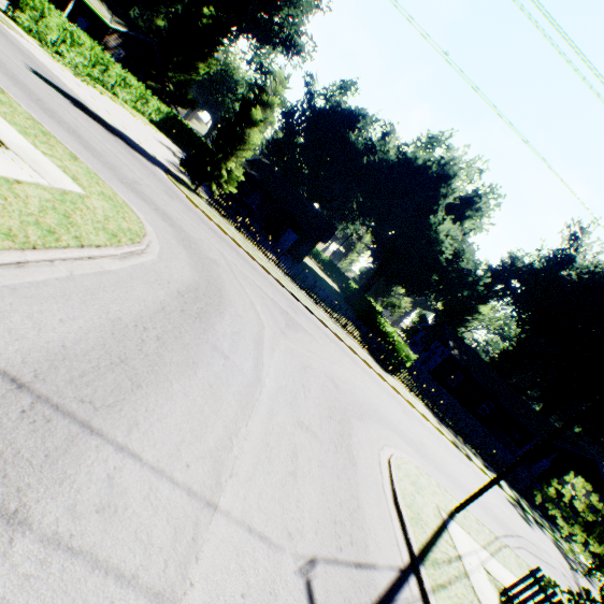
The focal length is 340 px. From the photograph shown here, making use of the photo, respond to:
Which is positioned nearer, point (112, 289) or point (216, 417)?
point (216, 417)

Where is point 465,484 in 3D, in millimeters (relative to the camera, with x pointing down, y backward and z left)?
(8267, -15444, -7389)

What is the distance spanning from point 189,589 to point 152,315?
471 centimetres

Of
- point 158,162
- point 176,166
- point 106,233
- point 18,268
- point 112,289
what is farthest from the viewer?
point 176,166

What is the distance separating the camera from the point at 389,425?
13514 millimetres

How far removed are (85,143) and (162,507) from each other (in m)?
13.8

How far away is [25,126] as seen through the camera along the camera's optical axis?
9.26m

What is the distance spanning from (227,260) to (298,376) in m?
6.93

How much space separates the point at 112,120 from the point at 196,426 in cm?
2184

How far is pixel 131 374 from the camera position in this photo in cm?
496

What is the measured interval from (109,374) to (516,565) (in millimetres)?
14043

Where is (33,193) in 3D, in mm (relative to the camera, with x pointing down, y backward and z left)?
(-2129, -6758, 5325)

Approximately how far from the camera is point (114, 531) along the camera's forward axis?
10.2 feet

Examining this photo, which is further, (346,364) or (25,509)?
(346,364)

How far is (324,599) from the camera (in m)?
4.33

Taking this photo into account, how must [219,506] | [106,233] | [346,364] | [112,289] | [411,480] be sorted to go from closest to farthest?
1. [219,506]
2. [112,289]
3. [106,233]
4. [411,480]
5. [346,364]

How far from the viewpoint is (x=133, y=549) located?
10.2 ft

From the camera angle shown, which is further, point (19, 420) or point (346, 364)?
point (346, 364)

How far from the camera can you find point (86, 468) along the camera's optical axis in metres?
3.39

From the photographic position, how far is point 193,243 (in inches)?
512

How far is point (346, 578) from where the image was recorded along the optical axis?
495cm

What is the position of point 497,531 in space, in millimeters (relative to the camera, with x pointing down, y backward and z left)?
(8915, -13191, -7540)

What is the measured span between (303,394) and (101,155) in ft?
38.6
